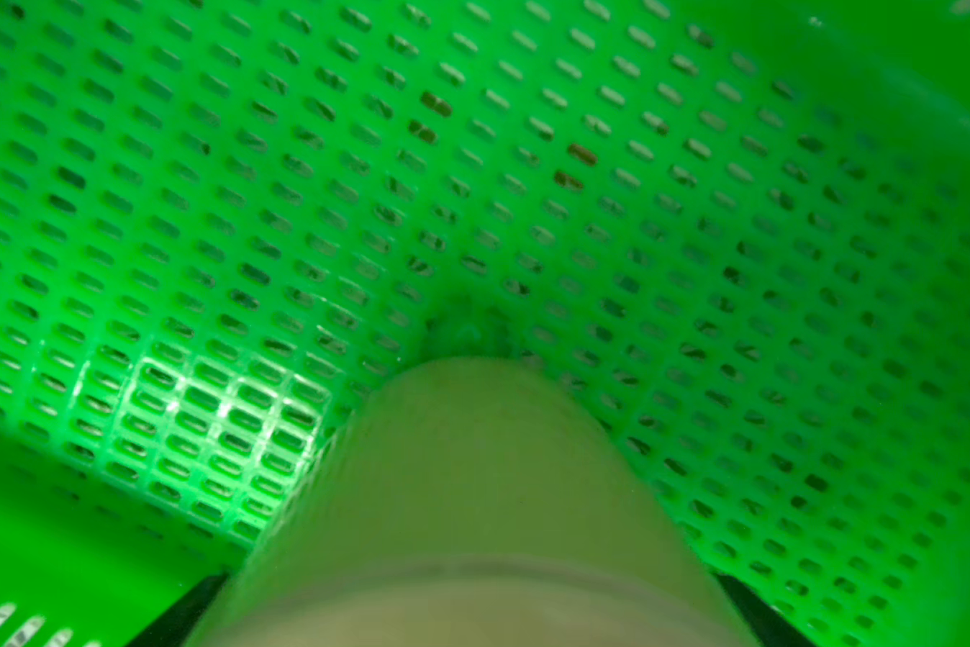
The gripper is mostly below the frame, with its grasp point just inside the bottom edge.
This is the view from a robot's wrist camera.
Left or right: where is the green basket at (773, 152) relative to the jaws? right
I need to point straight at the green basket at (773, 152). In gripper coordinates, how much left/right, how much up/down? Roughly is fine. 7 centimetres to the right, then 7 centimetres up
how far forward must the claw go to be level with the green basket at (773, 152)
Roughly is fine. approx. 6 centimetres
